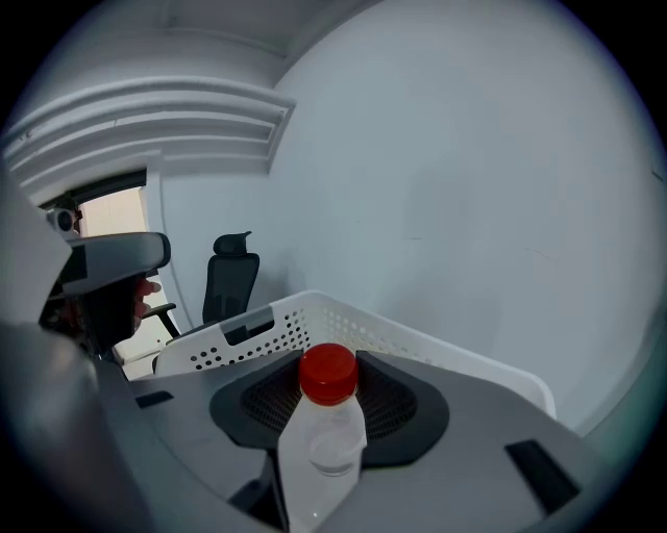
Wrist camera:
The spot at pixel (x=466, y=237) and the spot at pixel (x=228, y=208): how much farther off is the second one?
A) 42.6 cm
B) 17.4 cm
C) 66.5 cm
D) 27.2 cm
C
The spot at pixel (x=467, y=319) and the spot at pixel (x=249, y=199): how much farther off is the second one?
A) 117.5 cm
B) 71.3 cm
B
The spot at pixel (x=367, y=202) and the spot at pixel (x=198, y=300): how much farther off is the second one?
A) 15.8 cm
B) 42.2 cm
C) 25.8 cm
B
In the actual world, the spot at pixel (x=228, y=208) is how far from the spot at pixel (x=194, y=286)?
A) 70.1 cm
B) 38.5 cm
A
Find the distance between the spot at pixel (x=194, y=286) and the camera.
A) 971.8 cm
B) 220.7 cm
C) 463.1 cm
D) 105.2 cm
D
